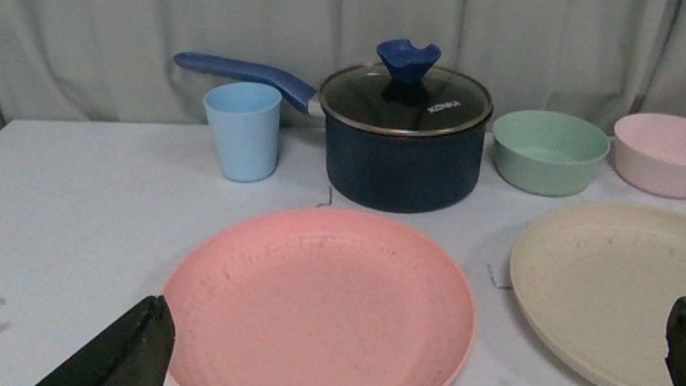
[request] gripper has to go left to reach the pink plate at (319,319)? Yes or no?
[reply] Yes
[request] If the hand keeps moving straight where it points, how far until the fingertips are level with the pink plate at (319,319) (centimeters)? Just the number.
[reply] 26.7
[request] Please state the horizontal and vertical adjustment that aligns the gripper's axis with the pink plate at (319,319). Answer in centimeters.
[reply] left by 3.3, down by 25.7
